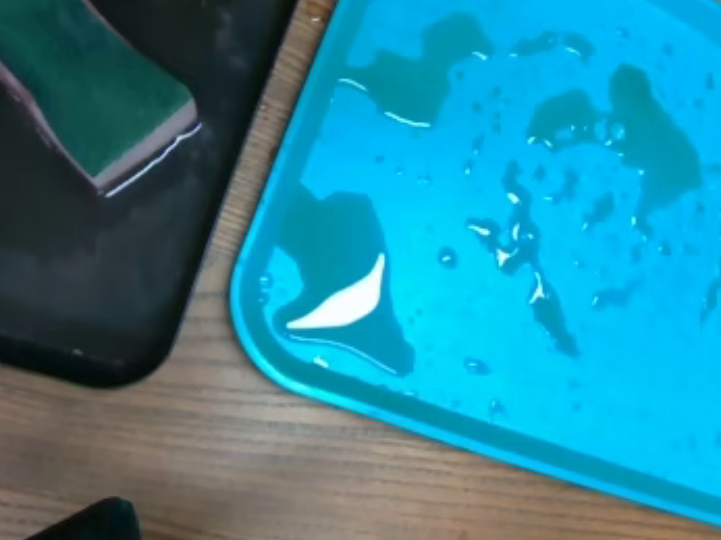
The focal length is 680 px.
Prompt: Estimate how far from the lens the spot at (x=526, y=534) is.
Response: 14 inches.

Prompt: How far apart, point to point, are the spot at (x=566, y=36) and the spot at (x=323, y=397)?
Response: 10 inches.

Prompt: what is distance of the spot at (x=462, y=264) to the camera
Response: 14 inches.

